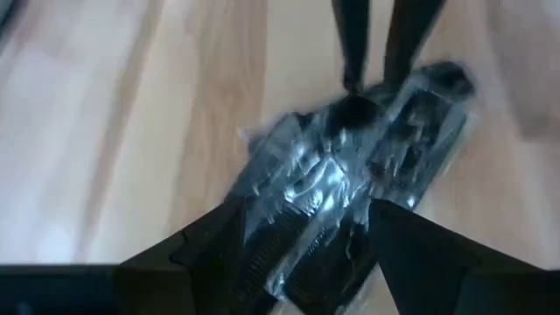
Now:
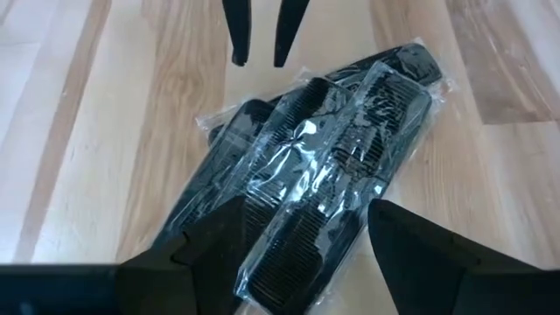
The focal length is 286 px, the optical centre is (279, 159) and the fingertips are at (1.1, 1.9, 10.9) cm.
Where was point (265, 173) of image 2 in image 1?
[302, 183]
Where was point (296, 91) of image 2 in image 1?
[331, 106]
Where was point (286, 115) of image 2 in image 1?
[322, 129]
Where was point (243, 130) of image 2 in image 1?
[282, 141]
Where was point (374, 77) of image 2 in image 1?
[408, 94]
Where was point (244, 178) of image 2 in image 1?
[282, 187]
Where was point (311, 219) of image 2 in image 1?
[345, 227]
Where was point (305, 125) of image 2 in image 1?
[341, 139]
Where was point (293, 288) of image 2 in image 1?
[325, 291]
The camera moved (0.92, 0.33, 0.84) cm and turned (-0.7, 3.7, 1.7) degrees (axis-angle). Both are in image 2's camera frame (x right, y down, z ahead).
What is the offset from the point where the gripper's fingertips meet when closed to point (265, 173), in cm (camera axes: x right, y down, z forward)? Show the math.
In image 1: (302, 183)
Lens distortion: small
With the camera's turn undone = (302, 183) rotated by (0.7, -3.7, -1.7) degrees = (284, 179)
Disparity in x = 284 - 265 = 19 px
Pixels from centre = 284 - 279 = 5 px
Depth = (focal length * move right - pixels from centre * move ahead) / disparity = (286 * 0.92 - 5 * 0.84) / 19 = (263.12 - 4.2) / 19 = 258.92 / 19 = 13.6 cm
Right of the camera = (x - centre x) * depth / focal length = (265 - 279) * 13.6 / 286 = -0.7 cm
Down from the camera = (y - centre y) * depth / focal length = (173 - 159) * 13.6 / 286 = 0.7 cm
Offset = (right, down, depth) - fingertips = (-0.7, 0.7, 13.6) - (1.1, 1.9, 10.9) = (-1.8, -1.2, 2.7) cm
Would closing now pinch that exact spot? no
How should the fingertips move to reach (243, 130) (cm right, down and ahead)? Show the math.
In image 1: (282, 141)
Lens distortion: small
With the camera's turn undone = (282, 141) rotated by (0.7, -3.7, -1.7) degrees = (263, 138)
Disparity in x = 263 - 243 = 20 px
Pixels from centre = 263 - 279 = -16 px
Depth = (focal length * move right - pixels from centre * move ahead) / disparity = (286 * 0.92 - (-16) * 0.84) / 20 = (263.12 - (-13.44)) / 20 = 276.56 / 20 = 13.8 cm
Right of the camera = (x - centre x) * depth / focal length = (243 - 279) * 13.8 / 286 = -1.7 cm
Down from the camera = (y - centre y) * depth / focal length = (130 - 159) * 13.8 / 286 = -1.4 cm
Offset = (right, down, depth) - fingertips = (-1.7, -1.4, 13.8) - (1.1, 1.9, 10.9) = (-2.8, -3.3, 2.9) cm
Would closing now pinch that exact spot? no
